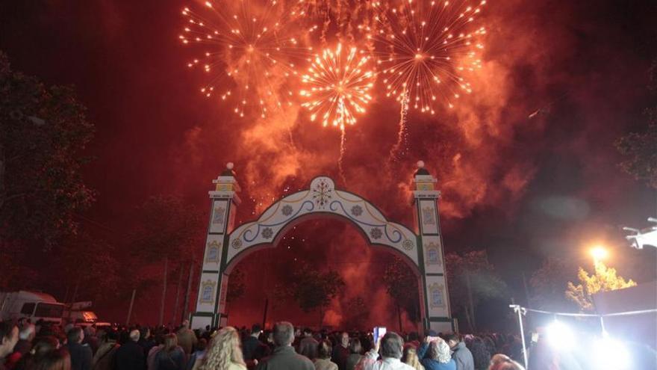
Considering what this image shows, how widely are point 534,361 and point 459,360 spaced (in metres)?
2.11

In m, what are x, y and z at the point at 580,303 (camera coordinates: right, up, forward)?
(21.11, -9.88, 29.81)

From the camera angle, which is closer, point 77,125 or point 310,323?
point 77,125

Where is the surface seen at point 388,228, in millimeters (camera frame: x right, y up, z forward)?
(3243, -2337, 19203)

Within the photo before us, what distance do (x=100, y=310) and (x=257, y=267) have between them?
17.5m

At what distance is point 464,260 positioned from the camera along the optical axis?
119ft

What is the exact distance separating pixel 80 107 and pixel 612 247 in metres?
38.6

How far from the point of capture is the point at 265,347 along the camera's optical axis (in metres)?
7.05

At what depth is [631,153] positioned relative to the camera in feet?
50.0

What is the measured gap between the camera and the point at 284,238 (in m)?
44.2

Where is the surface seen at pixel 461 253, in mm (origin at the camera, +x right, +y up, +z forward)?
(15178, -7823, 40531)

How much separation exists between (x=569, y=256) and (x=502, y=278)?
765cm

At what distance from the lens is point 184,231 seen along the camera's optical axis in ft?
88.4

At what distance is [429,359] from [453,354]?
155 centimetres

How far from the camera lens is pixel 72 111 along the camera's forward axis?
54.9 ft

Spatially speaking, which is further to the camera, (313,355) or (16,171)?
(16,171)

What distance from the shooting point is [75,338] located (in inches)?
248

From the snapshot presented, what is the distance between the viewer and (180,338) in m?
8.38

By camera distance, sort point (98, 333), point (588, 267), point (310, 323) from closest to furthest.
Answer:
1. point (98, 333)
2. point (588, 267)
3. point (310, 323)

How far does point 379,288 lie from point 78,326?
44.1 metres

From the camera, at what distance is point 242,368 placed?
3785 millimetres

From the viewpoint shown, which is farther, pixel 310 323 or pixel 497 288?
pixel 310 323

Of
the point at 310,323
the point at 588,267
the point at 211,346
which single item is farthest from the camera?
the point at 310,323
